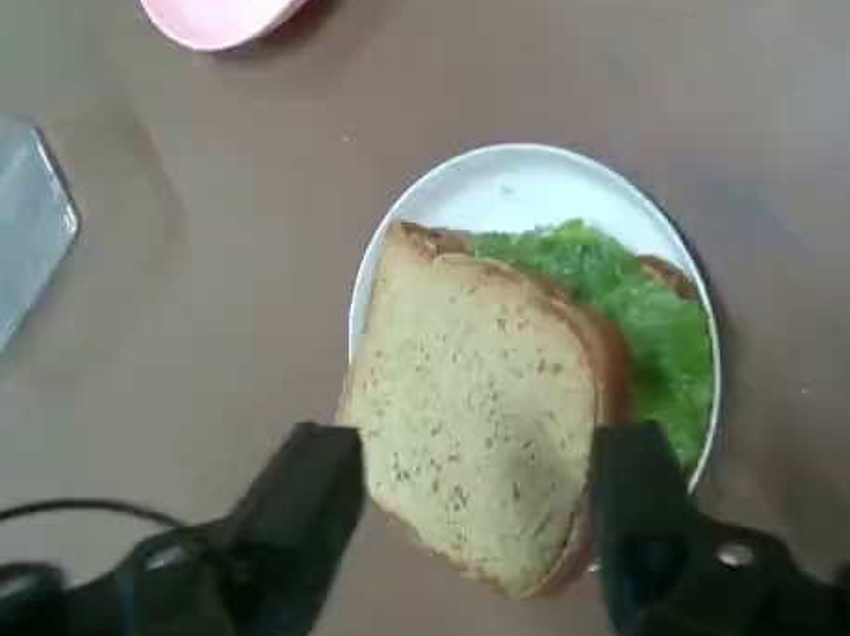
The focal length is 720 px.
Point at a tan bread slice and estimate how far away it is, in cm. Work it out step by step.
Pixel: (485, 377)
Edges: (443, 556), (522, 273)
Span in the image = √((522 - 443)² + (556 - 273)²) = 294 px
True span ≈ 10.5 cm
Depth = focal length × true span / span in the image = 720 × 10.5 / 294 = 25.7 cm
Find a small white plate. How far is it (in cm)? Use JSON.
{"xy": [505, 186], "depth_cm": 33.1}
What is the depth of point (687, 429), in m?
0.26
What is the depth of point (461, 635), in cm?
34.4
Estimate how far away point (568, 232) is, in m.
0.30
